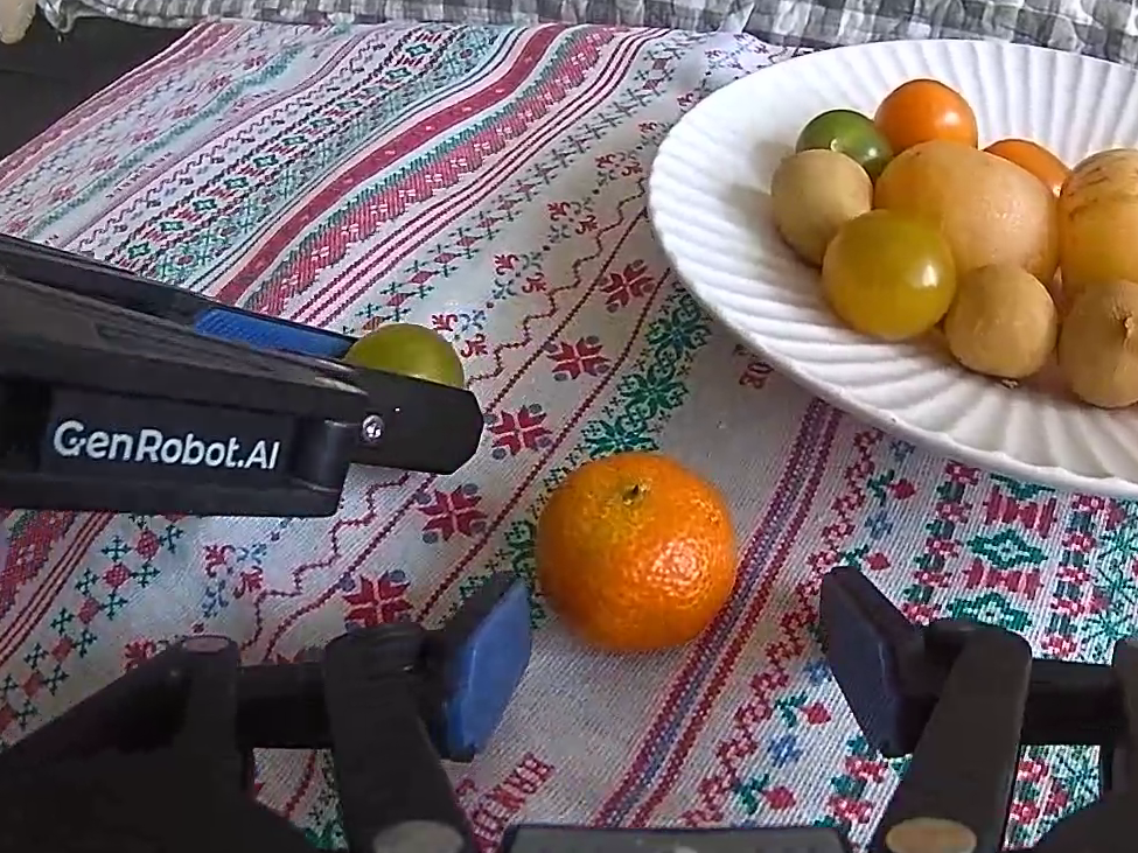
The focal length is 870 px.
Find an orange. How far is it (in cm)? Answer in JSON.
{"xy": [636, 545], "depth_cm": 13.1}
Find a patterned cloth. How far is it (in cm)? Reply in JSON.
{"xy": [448, 176], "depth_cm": 29.8}
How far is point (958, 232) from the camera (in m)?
0.188
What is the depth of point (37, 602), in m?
0.162
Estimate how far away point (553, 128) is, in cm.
31.8
